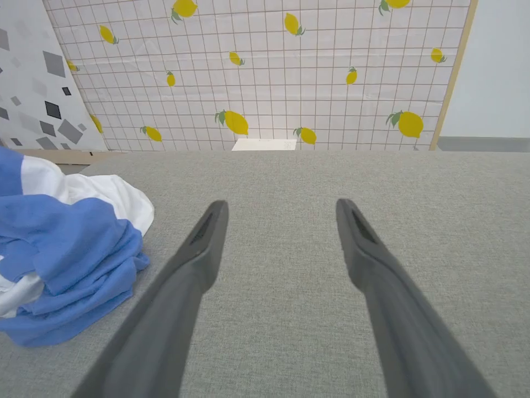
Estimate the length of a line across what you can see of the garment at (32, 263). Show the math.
Actual size ≈ 14.8 cm
Edges: (13, 339), (57, 166)
Size in the image = √((57 − 13)² + (339 − 166)²) = 179 px
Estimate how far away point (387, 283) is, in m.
0.078
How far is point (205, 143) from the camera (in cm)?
105.9
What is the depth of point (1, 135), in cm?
119.0
